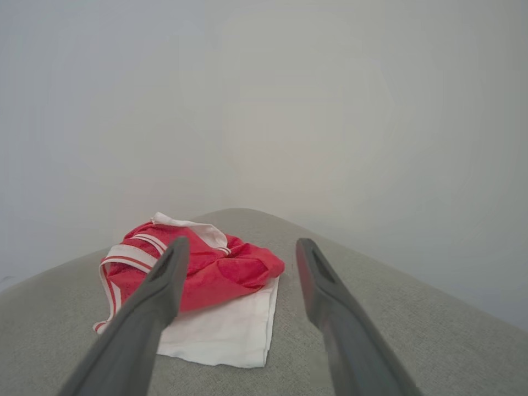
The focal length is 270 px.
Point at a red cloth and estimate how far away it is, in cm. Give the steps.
Position in the image: (231, 270)
Edges: (186, 311), (198, 235)
Apparent size = sqrt((198 - 186)^2 + (311 - 235)^2) = 77 px
Physical size: about 8.7 cm
Distance from the camera = focal length * physical size / apparent size = 270 * 8.7 / 77 = 30.5 cm
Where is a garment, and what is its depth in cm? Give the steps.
Position in the image: (219, 333)
Edges: (173, 356), (203, 224)
Apparent size = sqrt((203 - 173)^2 + (356 - 224)^2) = 135 px
Physical size: about 14.4 cm
Distance from the camera = focal length * physical size / apparent size = 270 * 14.4 / 135 = 28.8 cm
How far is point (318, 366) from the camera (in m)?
0.23
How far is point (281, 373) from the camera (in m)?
0.23
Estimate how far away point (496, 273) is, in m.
0.35
